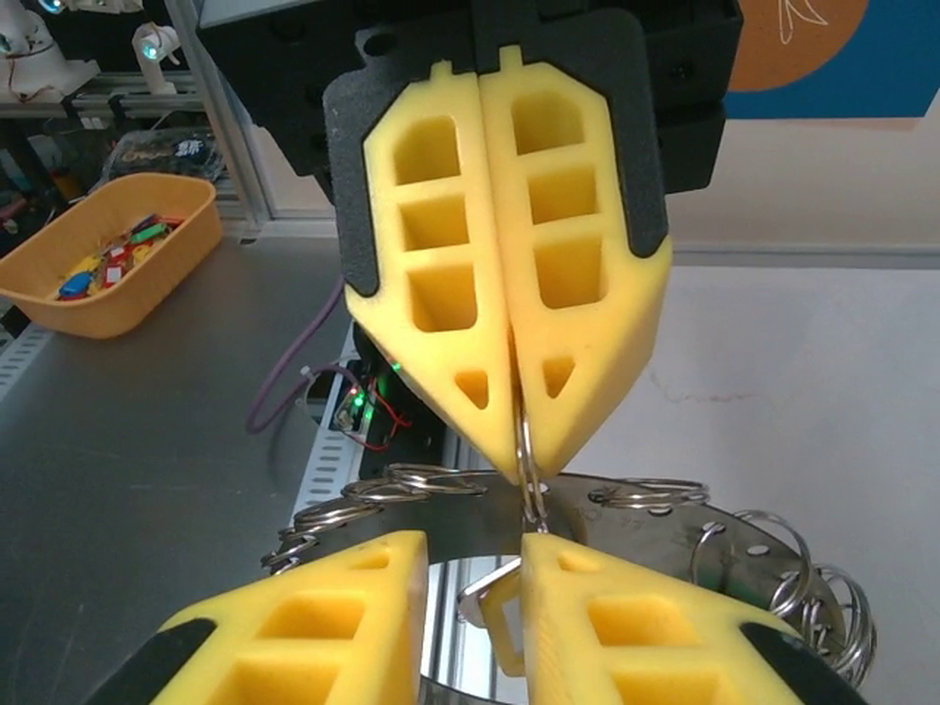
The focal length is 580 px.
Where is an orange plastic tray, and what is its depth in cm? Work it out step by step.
Position in the image: (34, 270)
Opposite edges: (32, 319), (212, 186)
Size in pixels = sqrt((212 - 32)^2 + (319 - 186)^2) = 224 px
Actual size ≈ 24.8 cm
Distance = focal length * actual size / size in pixels = 580 * 24.8 / 224 = 64.2 cm
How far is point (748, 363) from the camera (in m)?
0.56
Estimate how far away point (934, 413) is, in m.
0.51
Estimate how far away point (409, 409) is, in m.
0.53
